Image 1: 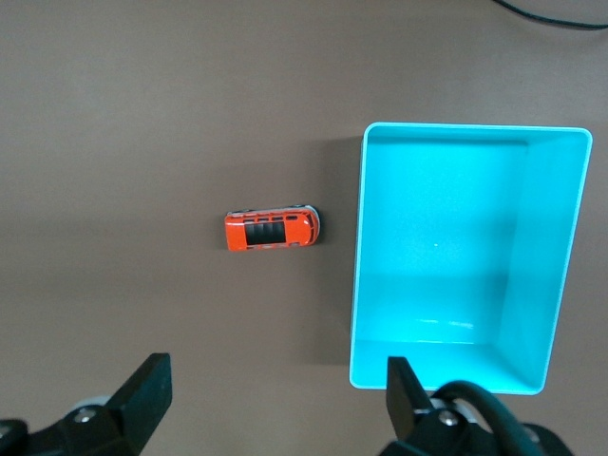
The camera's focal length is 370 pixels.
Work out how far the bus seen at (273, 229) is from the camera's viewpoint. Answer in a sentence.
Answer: In this image, the depth of the bus seen at (273, 229) is roughly 18.3in.
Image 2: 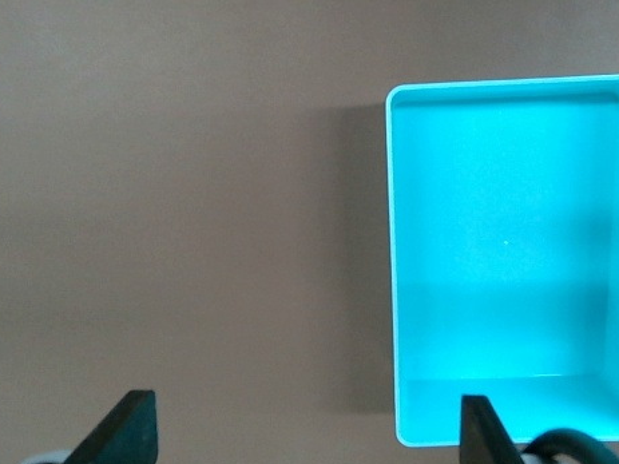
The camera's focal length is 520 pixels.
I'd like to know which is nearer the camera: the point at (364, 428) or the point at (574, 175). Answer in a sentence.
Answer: Between the point at (364, 428) and the point at (574, 175), the one closer to the camera is the point at (574, 175).
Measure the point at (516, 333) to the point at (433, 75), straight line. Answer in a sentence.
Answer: From the point at (516, 333) to the point at (433, 75) it is 11.1in.
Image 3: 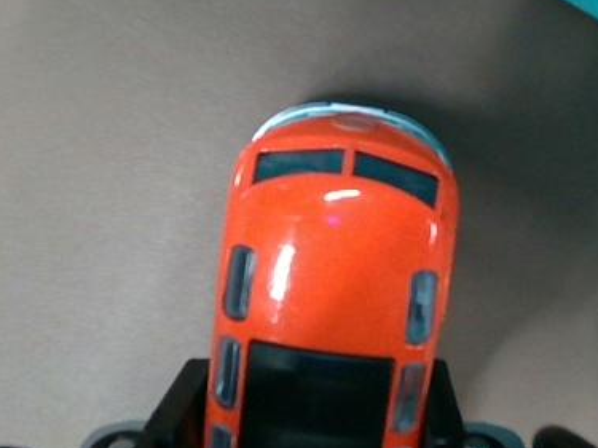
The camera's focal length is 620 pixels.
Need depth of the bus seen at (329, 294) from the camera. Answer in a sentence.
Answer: The camera is separated from the bus seen at (329, 294) by 4.6in.
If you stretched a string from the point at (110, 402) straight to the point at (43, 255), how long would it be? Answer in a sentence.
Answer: The vector from the point at (110, 402) to the point at (43, 255) has a length of 1.8in.
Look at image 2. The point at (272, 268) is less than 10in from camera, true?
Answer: Nope
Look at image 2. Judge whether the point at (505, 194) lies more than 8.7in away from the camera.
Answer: Yep
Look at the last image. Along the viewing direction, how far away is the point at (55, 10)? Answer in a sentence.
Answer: The depth at the point at (55, 10) is 6.6in.
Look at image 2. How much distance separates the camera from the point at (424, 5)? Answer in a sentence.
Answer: The z-distance from the camera to the point at (424, 5) is 18.7in.
